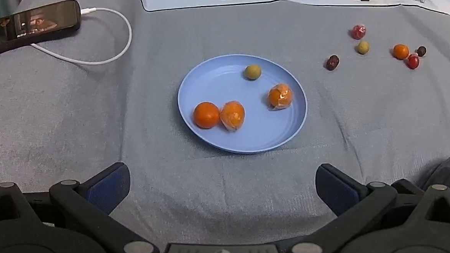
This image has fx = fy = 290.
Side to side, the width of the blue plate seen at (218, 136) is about 7.9 in.
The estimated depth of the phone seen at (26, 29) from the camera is 12.0 in.
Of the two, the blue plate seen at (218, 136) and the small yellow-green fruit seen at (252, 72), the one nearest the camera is the blue plate.
